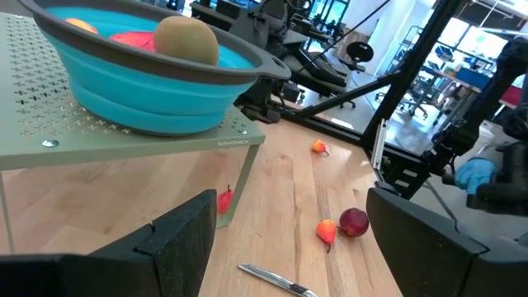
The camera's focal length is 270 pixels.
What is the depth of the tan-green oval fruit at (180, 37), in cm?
22.4
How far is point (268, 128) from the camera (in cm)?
70.3
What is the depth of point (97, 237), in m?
0.300
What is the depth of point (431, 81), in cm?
494.4
